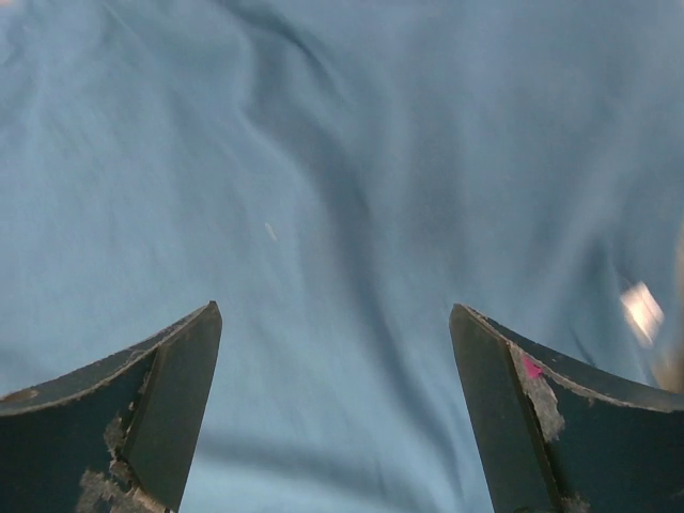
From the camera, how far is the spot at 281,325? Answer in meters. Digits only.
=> 0.235
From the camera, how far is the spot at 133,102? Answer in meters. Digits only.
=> 0.226
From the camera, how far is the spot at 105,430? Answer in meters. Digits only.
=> 0.077
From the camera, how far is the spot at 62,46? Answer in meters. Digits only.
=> 0.225
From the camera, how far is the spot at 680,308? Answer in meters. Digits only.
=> 0.220
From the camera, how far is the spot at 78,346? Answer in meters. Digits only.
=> 0.244
